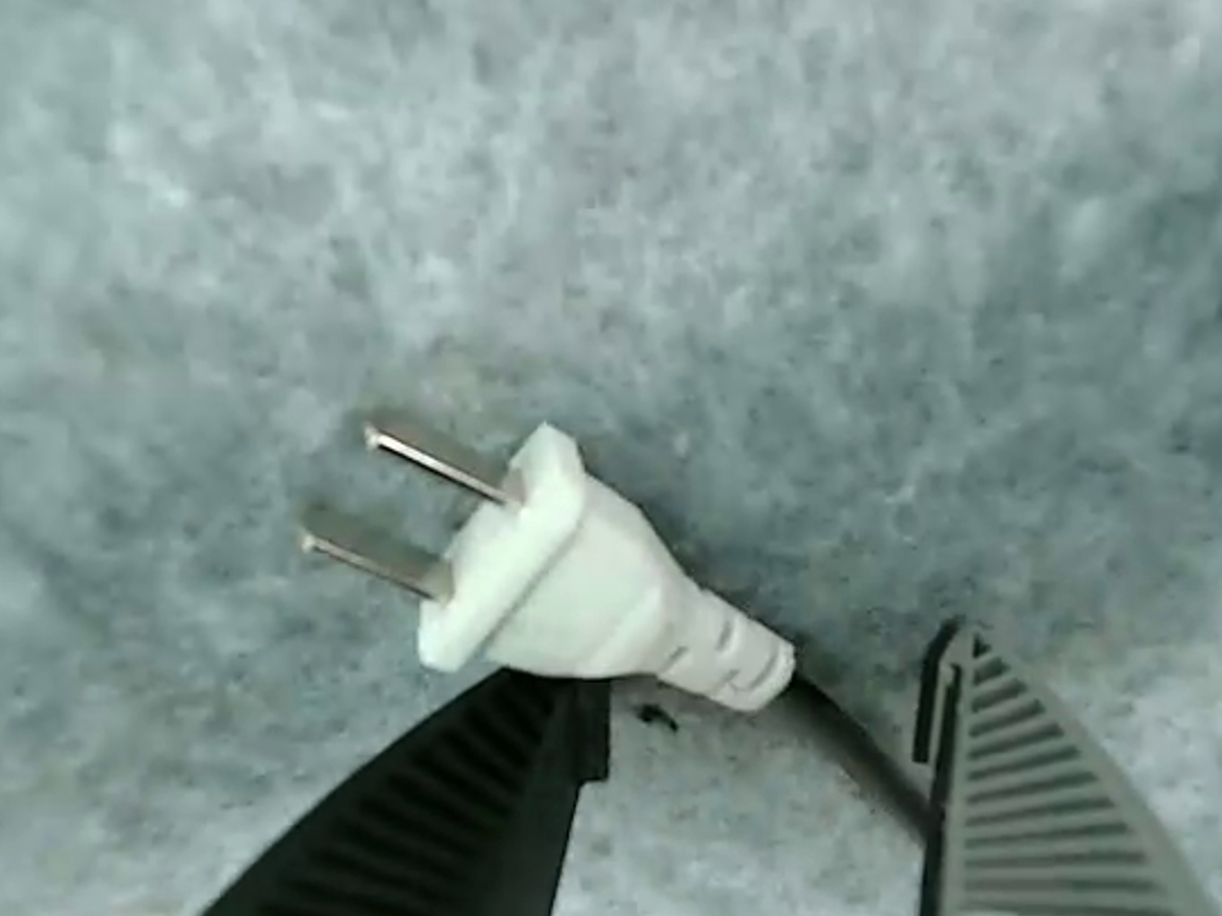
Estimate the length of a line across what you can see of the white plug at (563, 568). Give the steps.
Real span ≈ 2.1 cm
Edges: (484, 654), (626, 502)
Span in pixels = sqrt((626 - 484)^2 + (654 - 502)^2) = 208 px
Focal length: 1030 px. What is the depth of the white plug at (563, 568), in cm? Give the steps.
Depth = focal length * real span / span in pixels = 1030 * 2.1 / 208 = 10.4 cm
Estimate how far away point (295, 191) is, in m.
0.079
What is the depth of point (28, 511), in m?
0.094
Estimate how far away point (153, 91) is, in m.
0.073
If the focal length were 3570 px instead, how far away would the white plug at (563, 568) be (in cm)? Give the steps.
Depth = focal length * real span / span in pixels = 3570 * 2.1 / 208 = 36.0 cm
